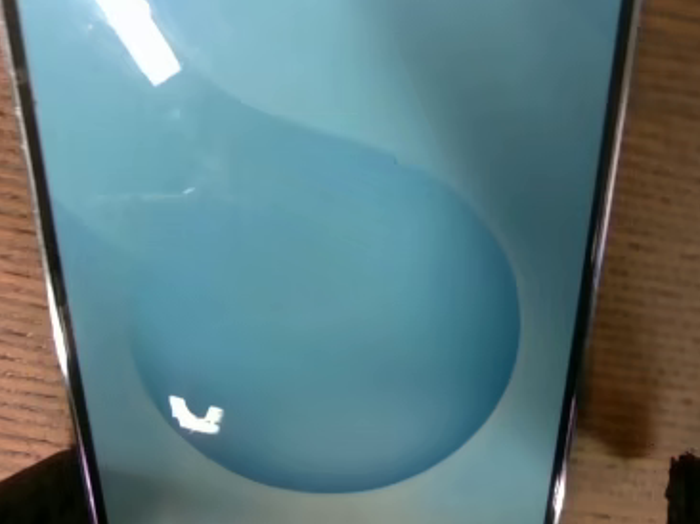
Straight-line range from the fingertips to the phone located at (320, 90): 5.9 centimeters.
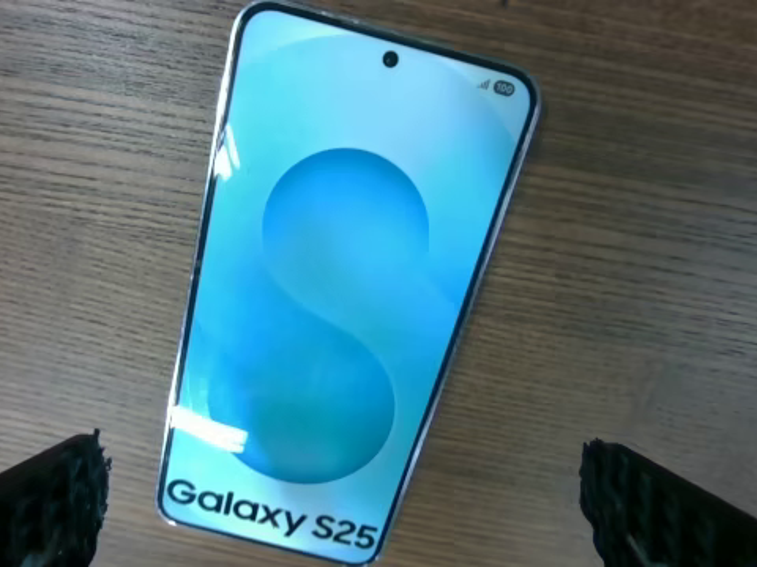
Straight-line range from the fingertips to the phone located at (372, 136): 7.3 centimeters.
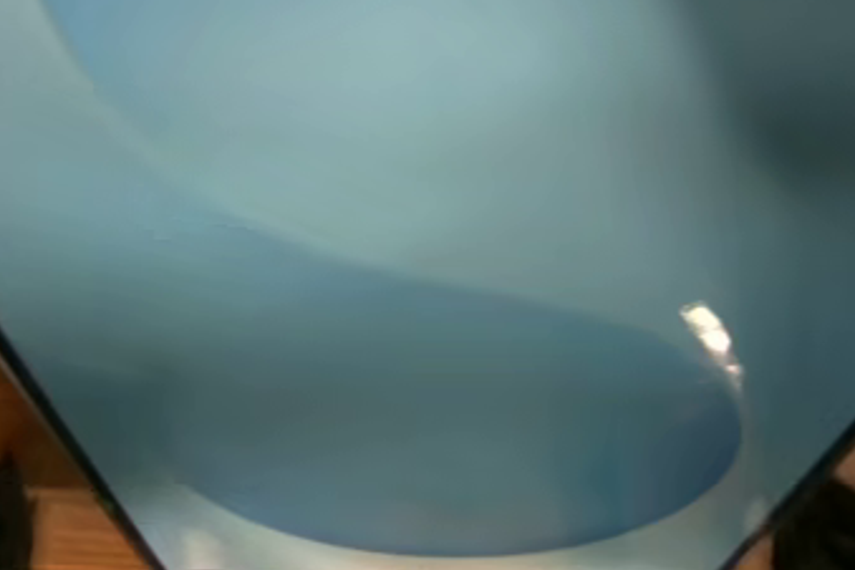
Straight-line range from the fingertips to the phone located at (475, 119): 6.0 centimeters.
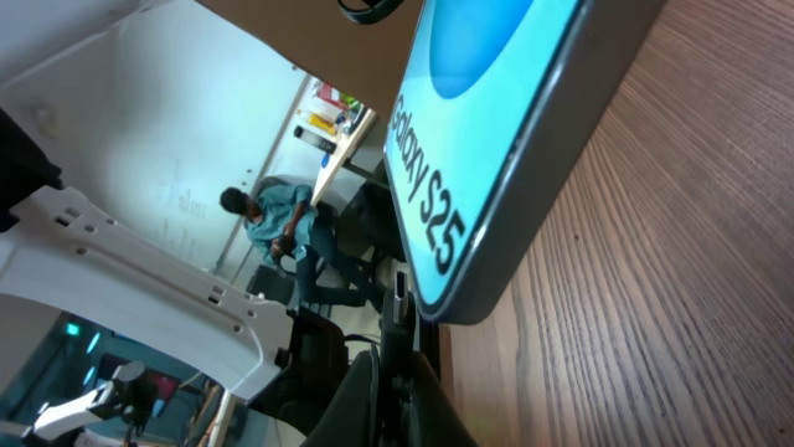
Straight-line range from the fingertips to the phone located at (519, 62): 7.4 centimeters.
